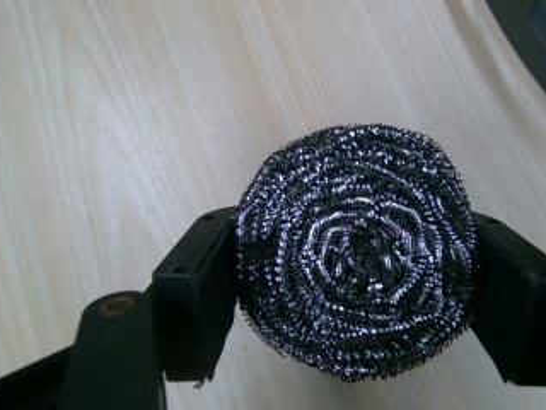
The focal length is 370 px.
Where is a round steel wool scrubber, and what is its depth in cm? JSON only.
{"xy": [357, 238], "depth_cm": 6.5}
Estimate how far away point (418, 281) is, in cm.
6.6
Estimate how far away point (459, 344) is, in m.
0.135
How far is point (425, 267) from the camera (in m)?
0.066
